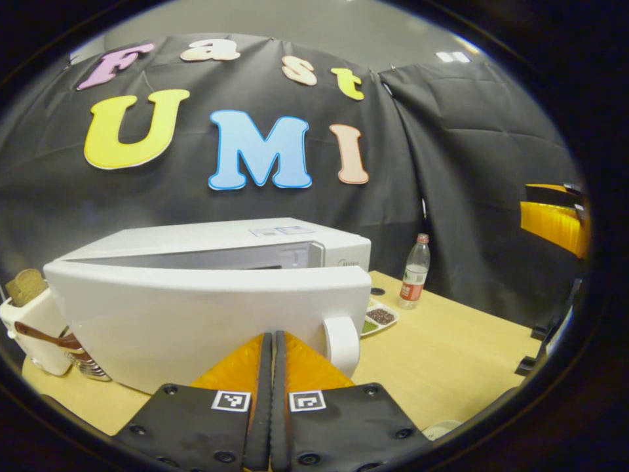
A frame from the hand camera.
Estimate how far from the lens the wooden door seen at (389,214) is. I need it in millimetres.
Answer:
not found
Compute the depth difference, pixel (365,249) minus pixel (263,367). I need it in millimetres.
Answer:
195 mm
Give me the range from the camera to the microwave door seen at (211,314). I need it in millimetres.
Answer:
115 mm
What's the z-distance of pixel (410,198) from the camera (millimetres)?
Answer:
993 mm
